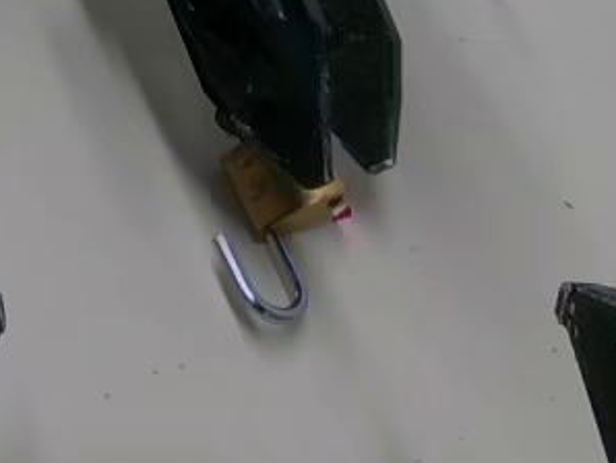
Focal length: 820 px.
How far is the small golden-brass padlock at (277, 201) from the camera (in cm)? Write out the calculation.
Actual size ≈ 2.6 cm
Endpoints: (230, 184), (329, 220)
Size in pixels = √((329 − 230)² + (220 − 184)²) = 105 px
Depth = focal length × actual size ÷ size in pixels = 820 × 2.6 ÷ 105 = 20.3 cm
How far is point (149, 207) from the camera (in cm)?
19.8
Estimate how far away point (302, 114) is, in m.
0.162
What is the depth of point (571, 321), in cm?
10.1
